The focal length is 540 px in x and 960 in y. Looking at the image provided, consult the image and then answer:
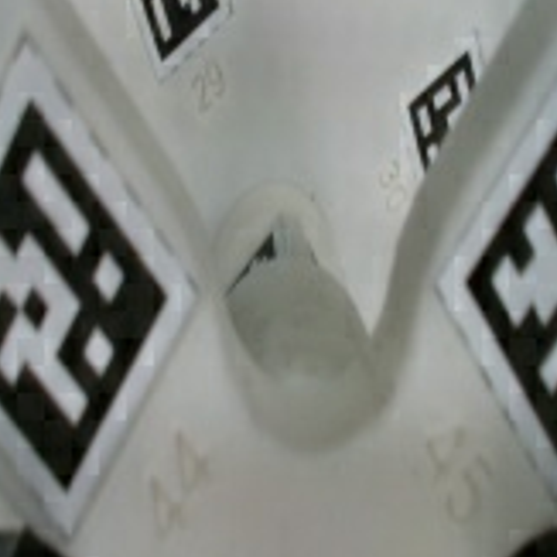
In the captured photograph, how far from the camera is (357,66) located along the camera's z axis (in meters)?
0.16

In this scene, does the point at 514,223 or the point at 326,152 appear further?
the point at 326,152

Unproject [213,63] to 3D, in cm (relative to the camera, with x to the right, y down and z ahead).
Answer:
(-1.9, -3.6, 16.0)

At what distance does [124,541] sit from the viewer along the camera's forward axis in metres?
0.06

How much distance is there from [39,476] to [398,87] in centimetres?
13.0

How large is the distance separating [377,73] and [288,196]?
3.4cm

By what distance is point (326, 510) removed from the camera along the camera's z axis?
6.4 cm

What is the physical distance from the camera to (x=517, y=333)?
61 millimetres

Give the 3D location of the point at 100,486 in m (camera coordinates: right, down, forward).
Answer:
(-0.020, 0.013, 0.060)

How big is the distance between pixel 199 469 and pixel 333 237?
0.356 ft

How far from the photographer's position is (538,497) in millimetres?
66

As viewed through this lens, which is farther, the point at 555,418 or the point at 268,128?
the point at 268,128

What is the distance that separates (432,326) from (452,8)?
0.394ft

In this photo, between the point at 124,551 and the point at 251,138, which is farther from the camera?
the point at 251,138

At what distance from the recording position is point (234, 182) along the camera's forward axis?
16.0 centimetres

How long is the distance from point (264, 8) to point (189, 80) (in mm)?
25

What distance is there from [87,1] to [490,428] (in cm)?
13.3

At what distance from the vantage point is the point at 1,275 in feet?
0.18

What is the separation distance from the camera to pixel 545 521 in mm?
67

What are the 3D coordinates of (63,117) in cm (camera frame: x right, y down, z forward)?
(-2.1, -0.9, 5.2)

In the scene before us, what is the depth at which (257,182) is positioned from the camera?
0.526 feet
